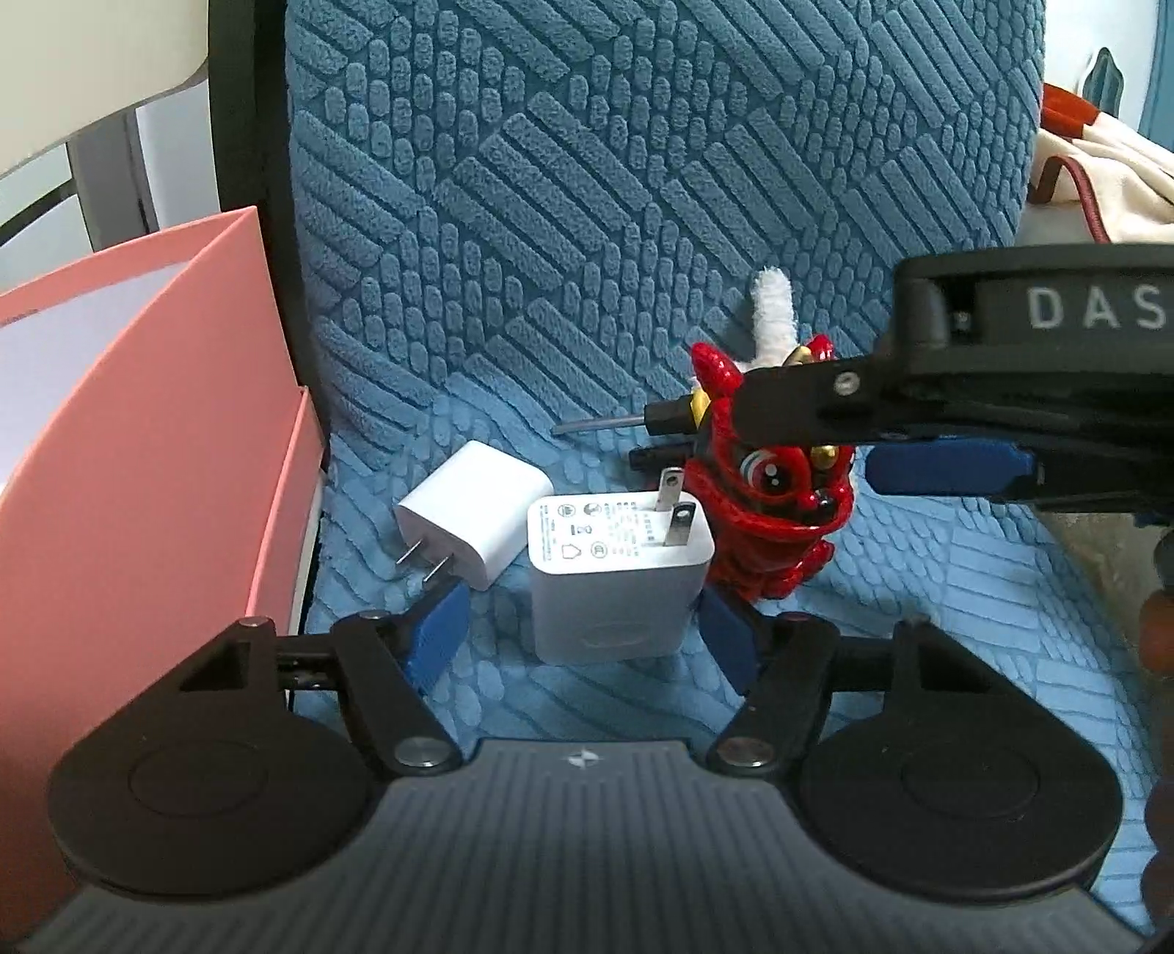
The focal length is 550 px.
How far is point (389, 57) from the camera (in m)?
0.154
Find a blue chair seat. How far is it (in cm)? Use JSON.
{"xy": [918, 588], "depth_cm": 20.3}
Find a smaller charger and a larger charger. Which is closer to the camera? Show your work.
Smaller charger: pixel (474, 514), depth ≈ 19.2 cm
Larger charger: pixel (621, 580), depth ≈ 14.7 cm
Depths: 14.7 < 19.2
Answer: larger charger
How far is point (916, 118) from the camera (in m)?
0.188
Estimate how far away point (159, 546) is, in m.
0.103
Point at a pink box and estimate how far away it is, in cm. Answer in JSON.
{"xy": [147, 441], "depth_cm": 10.1}
